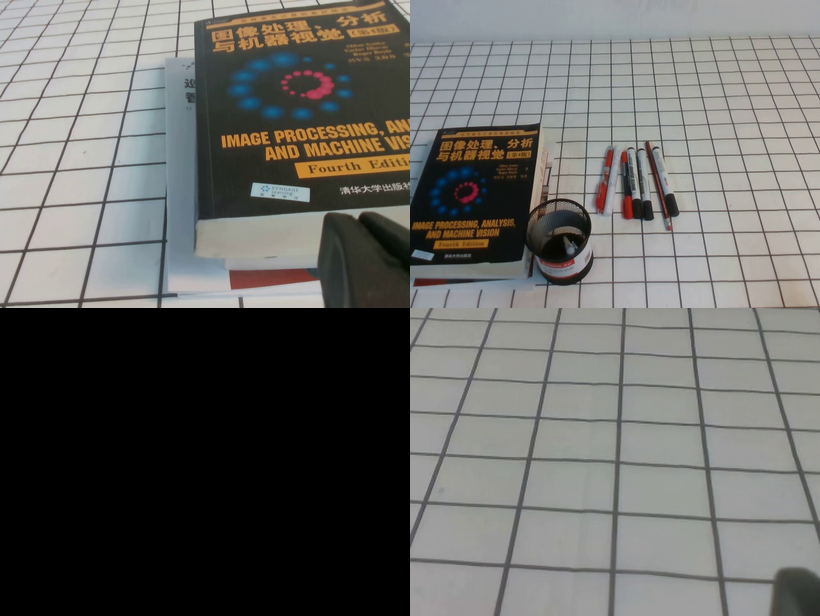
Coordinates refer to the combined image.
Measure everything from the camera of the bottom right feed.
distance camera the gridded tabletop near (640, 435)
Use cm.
38.3 cm
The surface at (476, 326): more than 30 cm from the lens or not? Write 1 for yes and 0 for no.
1
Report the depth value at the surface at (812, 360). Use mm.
458 mm
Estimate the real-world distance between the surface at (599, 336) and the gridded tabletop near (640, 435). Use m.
0.118 m
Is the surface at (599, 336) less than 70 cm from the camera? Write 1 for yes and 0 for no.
1
